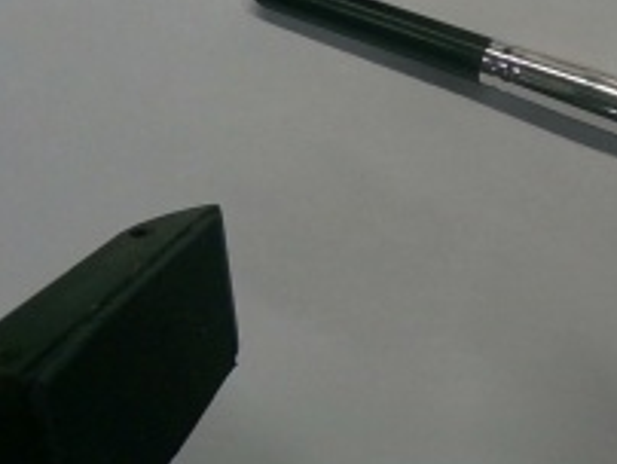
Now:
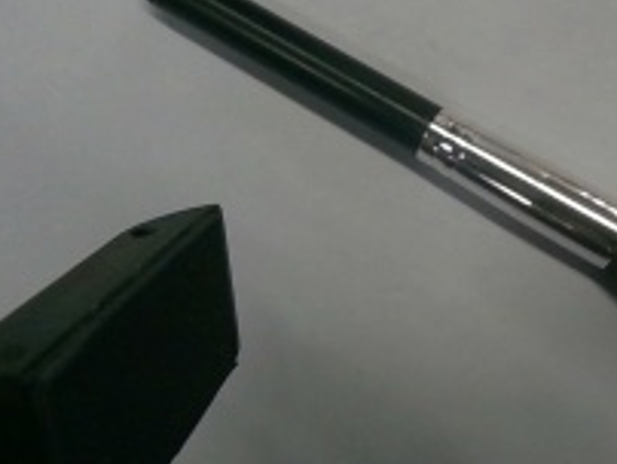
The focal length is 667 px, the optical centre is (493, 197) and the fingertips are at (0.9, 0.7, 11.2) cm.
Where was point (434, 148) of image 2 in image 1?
[493, 68]
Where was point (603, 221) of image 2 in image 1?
out of view
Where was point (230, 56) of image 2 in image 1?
[320, 38]
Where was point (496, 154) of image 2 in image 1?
[544, 64]
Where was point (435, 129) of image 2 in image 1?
[491, 53]
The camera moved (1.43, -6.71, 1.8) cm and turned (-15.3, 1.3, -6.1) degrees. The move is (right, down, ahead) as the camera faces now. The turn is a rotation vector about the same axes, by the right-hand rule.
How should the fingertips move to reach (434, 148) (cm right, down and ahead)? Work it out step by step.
In image 1: (493, 68)
Lens distortion: small
Corrected for the turn = (493, 68) rotated by (15.3, -1.3, 6.1) degrees = (502, -132)
Disparity in y = -132 - 148 = -280 px
Pixels from centre = -132 - 197 = -329 px
Depth = (focal length × move down - pixels from centre × move ahead) / disparity = (667 × (-6.71) - (-329) × 1.8) / (-280) = (-4475.57 - (-592.2)) / (-280) = -3883.37 / (-280) = 13.9 cm
Right of the camera = (x - centre x) × depth / focal length = (434 - 493) × 13.9 / 667 = -1.2 cm
Down from the camera = (y - centre y) × depth / focal length = (148 - 197) × 13.9 / 667 = -1.0 cm
Offset = (right, down, depth) - fingertips = (-1.2, -1.0, 13.9) - (0.9, 0.7, 11.2) = (-2.1, -1.7, 2.7) cm
If I closed now, would that point be between the fingertips? no
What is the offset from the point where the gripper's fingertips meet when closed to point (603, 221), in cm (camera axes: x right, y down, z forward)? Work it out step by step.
In image 1: out of view, so can't triangulate
Depth by eye ≈ 13.5 cm
Right of the camera = (x - centre x) × depth / focal length = (603 - 493) × 13.5 / 667 = 2.2 cm
Down from the camera = (y - centre y) × depth / focal length = (221 - 197) × 13.5 / 667 = 0.5 cm
Offset = (right, down, depth) - fingertips = (2.2, 0.5, 13.5) - (0.9, 0.7, 11.2) = (1.3, -0.2, 2.3) cm
If I closed now, would that point be between the fingertips? no
